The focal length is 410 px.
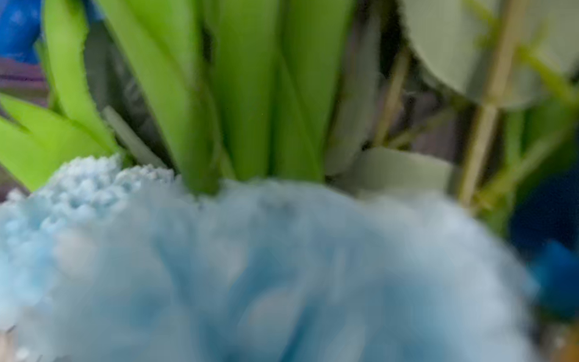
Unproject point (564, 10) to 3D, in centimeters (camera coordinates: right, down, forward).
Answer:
(5.0, -3.0, 9.1)

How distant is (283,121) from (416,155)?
3.4 cm

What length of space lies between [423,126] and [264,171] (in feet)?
0.135

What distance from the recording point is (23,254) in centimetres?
9.0

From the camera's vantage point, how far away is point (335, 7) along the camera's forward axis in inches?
4.15

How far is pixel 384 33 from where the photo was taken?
0.114 metres

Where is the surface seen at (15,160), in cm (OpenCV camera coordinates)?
(-11.1, -0.8, 14.7)

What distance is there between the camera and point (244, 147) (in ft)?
0.374

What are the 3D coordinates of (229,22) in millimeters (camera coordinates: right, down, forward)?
(-16, -38, 105)

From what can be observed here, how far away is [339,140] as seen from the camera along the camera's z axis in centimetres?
11.8

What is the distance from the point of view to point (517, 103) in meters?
0.095

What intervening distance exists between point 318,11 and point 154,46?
4.2 centimetres

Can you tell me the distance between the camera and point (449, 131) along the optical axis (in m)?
0.111

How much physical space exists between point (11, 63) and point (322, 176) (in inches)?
6.16

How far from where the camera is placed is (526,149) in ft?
0.333

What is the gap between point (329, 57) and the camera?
0.109m

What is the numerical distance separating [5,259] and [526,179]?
122 mm
